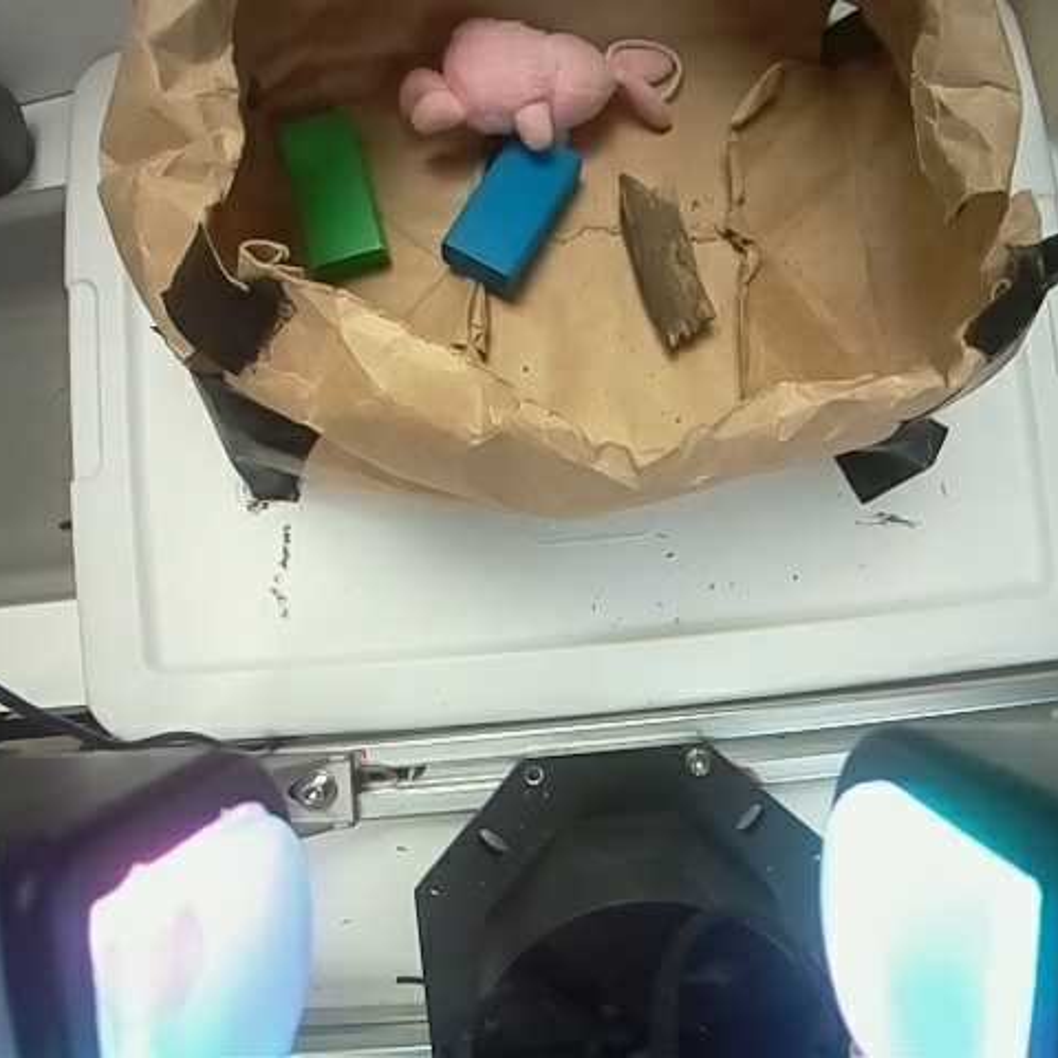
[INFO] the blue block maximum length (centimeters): 6
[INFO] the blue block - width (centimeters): 3
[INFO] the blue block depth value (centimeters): 27
